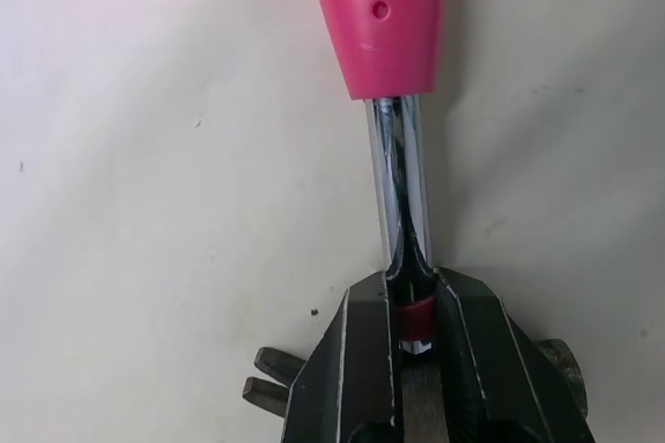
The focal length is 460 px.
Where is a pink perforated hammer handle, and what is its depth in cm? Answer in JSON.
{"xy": [383, 22], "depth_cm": 6.7}
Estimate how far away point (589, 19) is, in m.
0.077
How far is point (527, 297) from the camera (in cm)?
9.7
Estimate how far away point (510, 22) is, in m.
0.077
